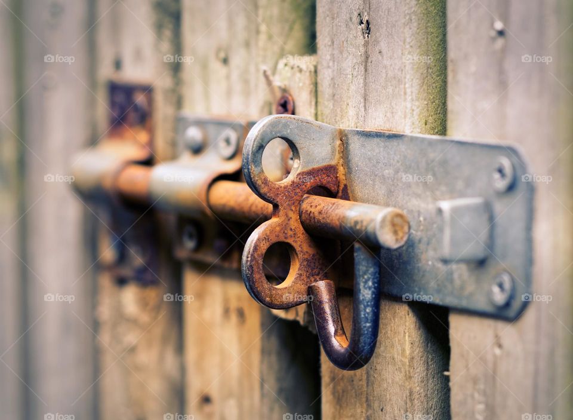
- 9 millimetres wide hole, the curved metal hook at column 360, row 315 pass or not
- nope
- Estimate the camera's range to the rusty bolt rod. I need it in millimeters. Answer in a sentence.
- Seen from the camera, the rusty bolt rod lies at a depth of 316 millimetres.
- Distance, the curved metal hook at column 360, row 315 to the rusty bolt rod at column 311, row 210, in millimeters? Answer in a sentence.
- The actual distance between the curved metal hook at column 360, row 315 and the rusty bolt rod at column 311, row 210 is close to 36 millimetres.
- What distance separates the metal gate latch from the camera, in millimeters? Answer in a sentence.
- By my estimate, the metal gate latch is 300 millimetres from the camera.
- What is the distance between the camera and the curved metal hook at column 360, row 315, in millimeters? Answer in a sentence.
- The camera sees the curved metal hook at column 360, row 315 at a depth of 304 millimetres.
